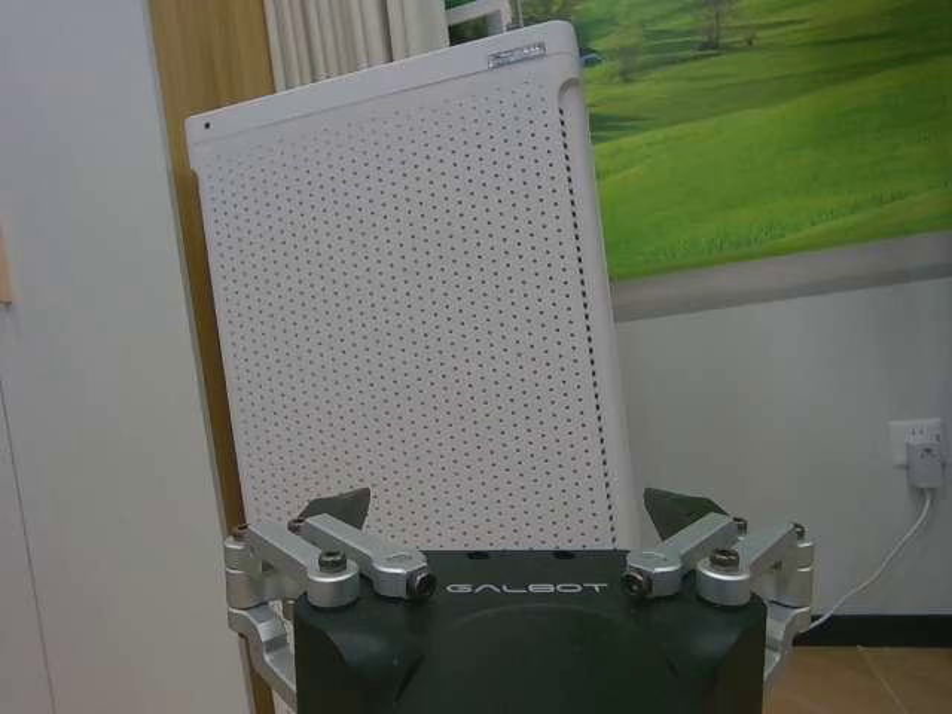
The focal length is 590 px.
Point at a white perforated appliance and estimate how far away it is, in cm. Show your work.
Location: (402, 208)
Endpoints: (221, 335), (605, 282)
Size in the image = sqrt((605 - 221)^2 + (335 - 282)^2) = 388 px
True size: about 54.0 cm
Distance from the camera = focal length * true size / size in the image = 590 * 54.0 / 388 = 82.1 cm
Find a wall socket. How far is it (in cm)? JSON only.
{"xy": [911, 430], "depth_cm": 107.6}
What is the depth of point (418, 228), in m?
0.751
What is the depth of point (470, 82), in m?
0.720
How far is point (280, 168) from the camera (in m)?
0.792
